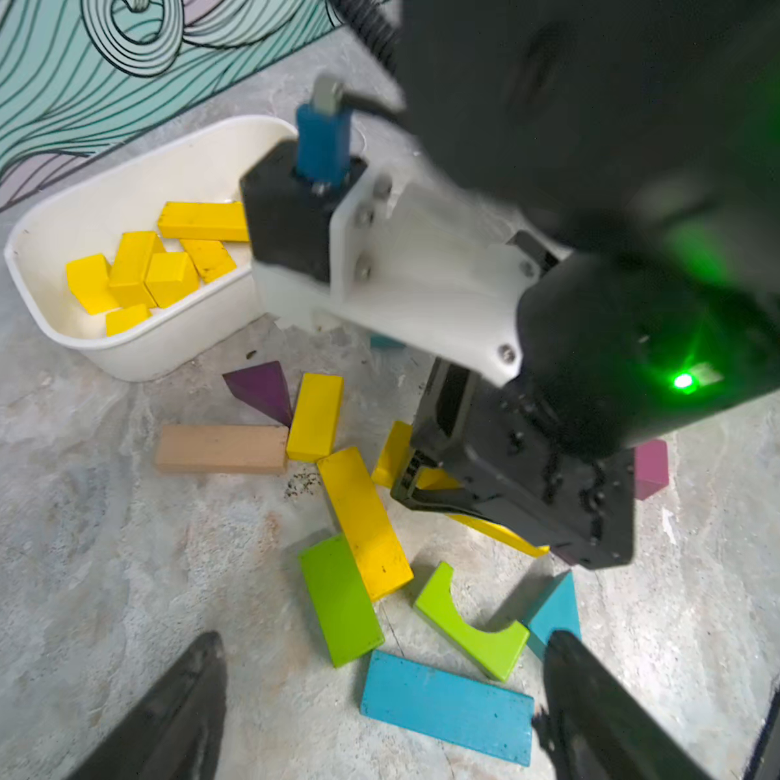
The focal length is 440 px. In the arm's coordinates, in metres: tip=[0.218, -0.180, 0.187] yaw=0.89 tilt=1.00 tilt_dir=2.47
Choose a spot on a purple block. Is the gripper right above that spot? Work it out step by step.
Purple block: at (259, 385)
Going straight down, the gripper lands at: (389, 661)
Error right in the picture ≈ -0.090 m
Error up in the picture ≈ 0.157 m
Picture right, in the arm's axes = (cos(yaw), sin(yaw)) = (cos(0.89), sin(0.89)) = (0.629, 0.777)
Picture up, in the arm's axes = (-sin(yaw), cos(yaw)) = (-0.777, 0.629)
Move = error right × picture right + error up × picture up = -0.090 × (0.629, 0.777) + 0.157 × (-0.777, 0.629) = (-0.179, 0.029) m
Target = tip + move = (0.218, -0.180) + (-0.179, 0.029) = (0.039, -0.151) m
Distance to move = √((-0.179)² + 0.029²) = 0.181 m
Lined up (within 0.02 m)? 0.181 ≥ 0.02, so no
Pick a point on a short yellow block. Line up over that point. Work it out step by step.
Short yellow block: at (190, 220)
Going straight down, the gripper lands at: (389, 661)
Error right in the picture ≈ -0.171 m
Error up in the picture ≈ 0.312 m
Picture right, in the arm's axes = (cos(yaw), sin(yaw)) = (cos(0.89), sin(0.89)) = (0.629, 0.777)
Picture up, in the arm's axes = (-sin(yaw), cos(yaw)) = (-0.777, 0.629)
Move = error right × picture right + error up × picture up = -0.171 × (0.629, 0.777) + 0.312 × (-0.777, 0.629) = (-0.350, 0.063) m
Target = tip + move = (0.218, -0.180) + (-0.350, 0.063) = (-0.132, -0.117) m
Distance to move = √((-0.350)² + 0.063²) = 0.356 m
Lined up already (within 0.02 m)? 0.356 ≥ 0.02, so no
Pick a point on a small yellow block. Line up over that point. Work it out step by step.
Small yellow block: at (311, 434)
Going straight down, the gripper lands at: (389, 661)
Error right in the picture ≈ -0.054 m
Error up in the picture ≈ 0.129 m
Picture right, in the arm's axes = (cos(yaw), sin(yaw)) = (cos(0.89), sin(0.89)) = (0.629, 0.777)
Picture up, in the arm's axes = (-sin(yaw), cos(yaw)) = (-0.777, 0.629)
Move = error right × picture right + error up × picture up = -0.054 × (0.629, 0.777) + 0.129 × (-0.777, 0.629) = (-0.134, 0.039) m
Target = tip + move = (0.218, -0.180) + (-0.134, 0.039) = (0.084, -0.141) m
Distance to move = √((-0.134)² + 0.039²) = 0.140 m
Lined up already (within 0.02 m)? 0.140 ≥ 0.02, so no
